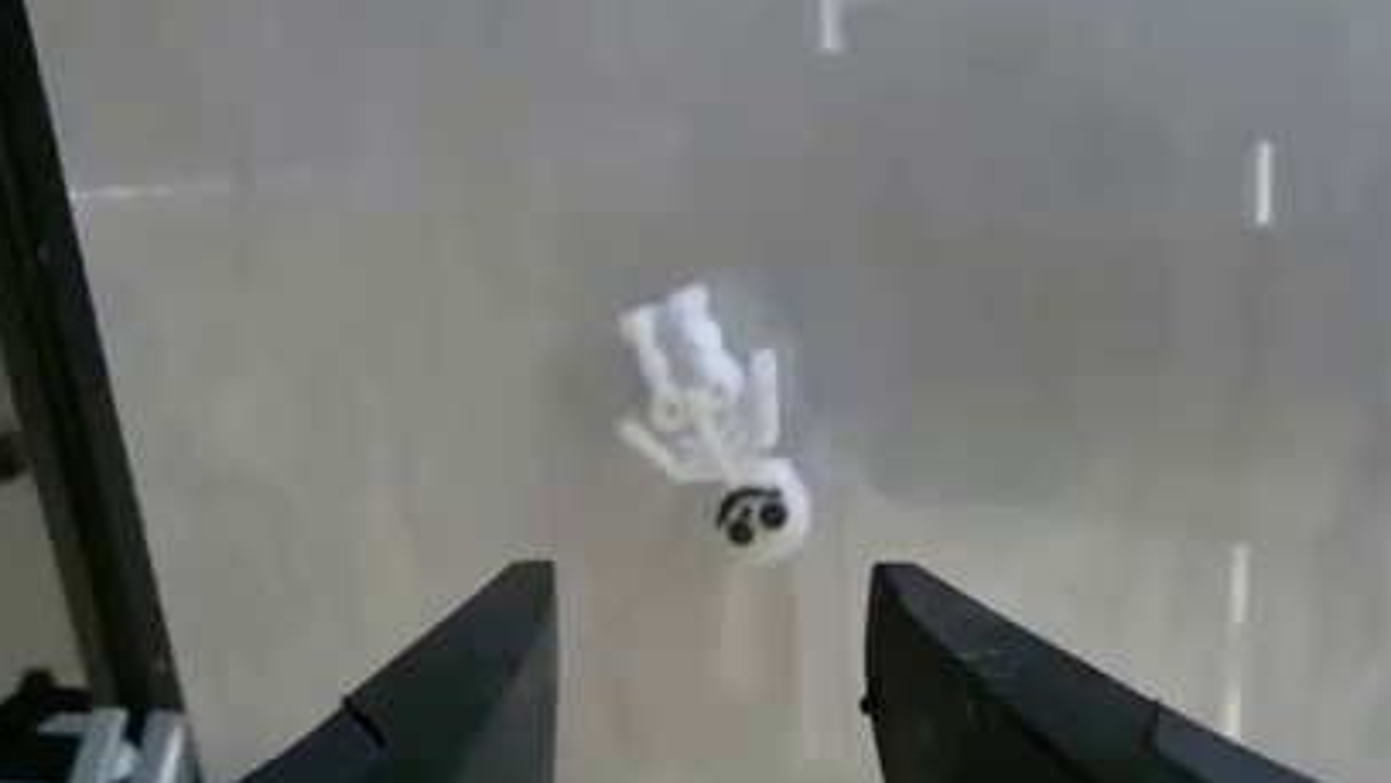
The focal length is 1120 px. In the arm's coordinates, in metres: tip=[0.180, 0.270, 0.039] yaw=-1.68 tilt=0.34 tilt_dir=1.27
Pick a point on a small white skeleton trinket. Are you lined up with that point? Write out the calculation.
Small white skeleton trinket: at (716, 439)
Going straight down, the gripper lands at: (805, 514)
Offset right in the image ≈ -0.012 m
Offset up in the image ≈ 0.009 m
Image right, in the arm's axes = (cos(yaw), sin(yaw)) = (cos(-1.68), sin(-1.68)) = (-0.109, -0.994)
Image up, in the arm's axes = (-sin(yaw), cos(yaw)) = (0.994, -0.109)
Move = offset right × image right + offset up × image up = -0.012 × (-0.109, -0.994) + 0.009 × (0.994, -0.109) = (0.010, 0.011) m
New position = tip + move = (0.180, 0.270) + (0.010, 0.011) = (0.190, 0.281) m
Length of the move = √(0.010² + 0.011²) = 0.015 m
Lined up (within 0.02 m)? 0.015 < 0.02, so yes
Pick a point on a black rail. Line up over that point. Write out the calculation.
Black rail: at (42, 343)
Going straight down, the gripper lands at: (805, 514)
Offset right in the image ≈ -0.111 m
Offset up in the image ≈ 0.015 m
Image right, in the arm's axes = (cos(yaw), sin(yaw)) = (cos(-1.68), sin(-1.68)) = (-0.109, -0.994)
Image up, in the arm's axes = (-sin(yaw), cos(yaw)) = (0.994, -0.109)
Move = offset right × image right + offset up × image up = -0.111 × (-0.109, -0.994) + 0.015 × (0.994, -0.109) = (0.027, 0.109) m
New position = tip + move = (0.180, 0.270) + (0.027, 0.109) = (0.207, 0.379) m
Length of the move = √(0.027² + 0.109²) = 0.112 m
Lined up before the move (within 0.02 m)? 0.112 ≥ 0.02, so no
